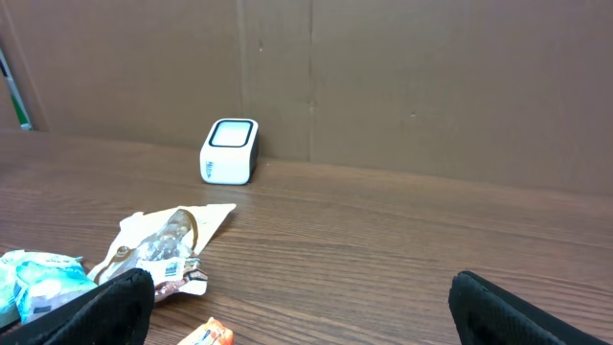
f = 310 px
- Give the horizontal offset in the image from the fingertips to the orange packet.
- 2.7 inches to the left
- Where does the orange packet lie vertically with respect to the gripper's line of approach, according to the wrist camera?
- 5.4 inches down
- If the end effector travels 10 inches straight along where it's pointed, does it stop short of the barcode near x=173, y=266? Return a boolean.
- False
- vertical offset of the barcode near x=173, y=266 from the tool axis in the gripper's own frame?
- 5.8 inches down
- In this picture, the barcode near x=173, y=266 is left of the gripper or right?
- Left
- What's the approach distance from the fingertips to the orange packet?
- 3.6 inches
